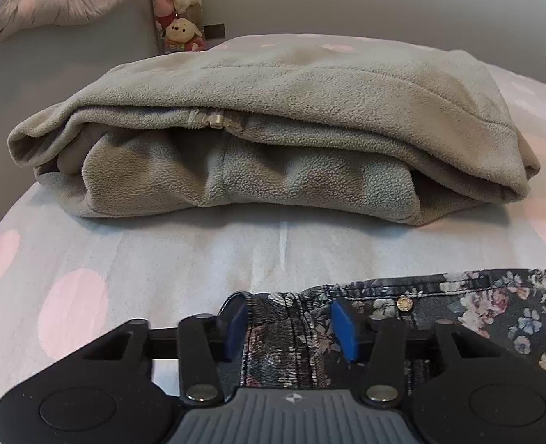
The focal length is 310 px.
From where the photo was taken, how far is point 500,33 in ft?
3.266

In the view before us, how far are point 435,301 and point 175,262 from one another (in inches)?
6.47

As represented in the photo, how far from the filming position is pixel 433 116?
0.181 metres

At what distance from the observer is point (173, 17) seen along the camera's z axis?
1.299 metres

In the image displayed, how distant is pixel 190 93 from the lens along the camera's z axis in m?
0.189

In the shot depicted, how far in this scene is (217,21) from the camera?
145.1cm

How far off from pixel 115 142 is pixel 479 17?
5.498 feet

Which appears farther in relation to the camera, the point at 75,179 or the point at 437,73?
the point at 75,179

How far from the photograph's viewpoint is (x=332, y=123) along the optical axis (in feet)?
0.592

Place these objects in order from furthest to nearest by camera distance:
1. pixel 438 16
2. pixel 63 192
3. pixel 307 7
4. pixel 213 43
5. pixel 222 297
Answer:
1. pixel 213 43
2. pixel 307 7
3. pixel 438 16
4. pixel 63 192
5. pixel 222 297

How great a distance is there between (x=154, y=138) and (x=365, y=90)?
15.3 cm

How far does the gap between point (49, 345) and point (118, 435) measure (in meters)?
0.178

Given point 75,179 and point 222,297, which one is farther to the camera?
point 75,179

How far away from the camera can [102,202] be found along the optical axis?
21.5 cm

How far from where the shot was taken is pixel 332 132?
0.183 meters

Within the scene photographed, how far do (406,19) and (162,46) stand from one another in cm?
129.2

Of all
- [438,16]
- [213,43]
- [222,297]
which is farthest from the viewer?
[213,43]

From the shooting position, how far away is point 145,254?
208 mm

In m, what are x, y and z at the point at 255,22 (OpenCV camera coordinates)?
(-0.111, -1.087, 1.412)

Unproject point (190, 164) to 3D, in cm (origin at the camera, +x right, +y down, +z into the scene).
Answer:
(-6.0, -4.2, 21.3)

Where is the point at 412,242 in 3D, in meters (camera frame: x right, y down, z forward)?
(0.096, 0.014, 0.196)

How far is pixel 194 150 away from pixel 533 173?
0.305 meters

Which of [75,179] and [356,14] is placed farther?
[356,14]
